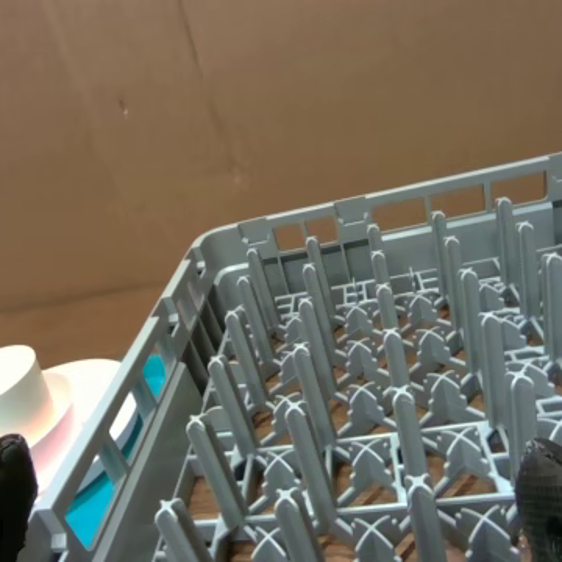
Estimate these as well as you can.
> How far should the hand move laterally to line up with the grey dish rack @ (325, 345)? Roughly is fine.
That's 4 centimetres to the right.
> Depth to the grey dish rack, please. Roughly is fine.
About 39 centimetres.
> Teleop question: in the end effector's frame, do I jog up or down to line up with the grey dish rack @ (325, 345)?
Move down.
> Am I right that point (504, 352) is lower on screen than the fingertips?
No.
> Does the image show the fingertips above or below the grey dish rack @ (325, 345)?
In the image, the fingertips are below the grey dish rack @ (325, 345).
